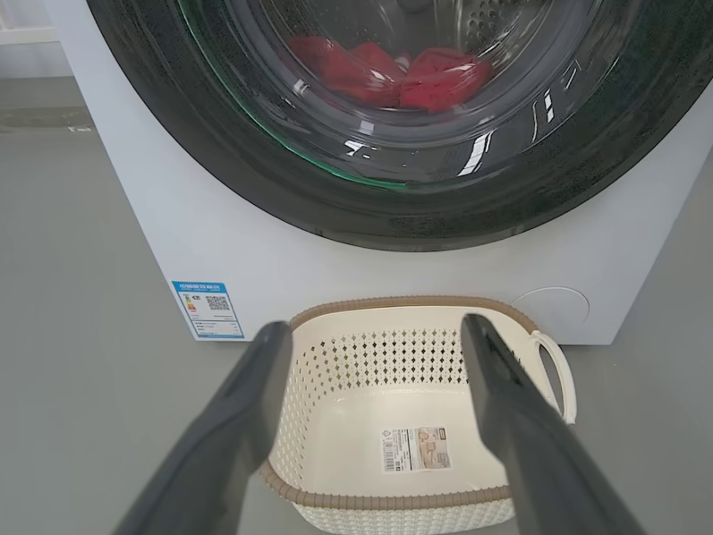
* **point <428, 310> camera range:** 48.7 cm
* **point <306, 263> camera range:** 49.1 cm
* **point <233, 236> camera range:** 46.9 cm
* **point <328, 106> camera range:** 38.9 cm
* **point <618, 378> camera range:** 53.3 cm
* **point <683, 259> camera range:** 68.7 cm
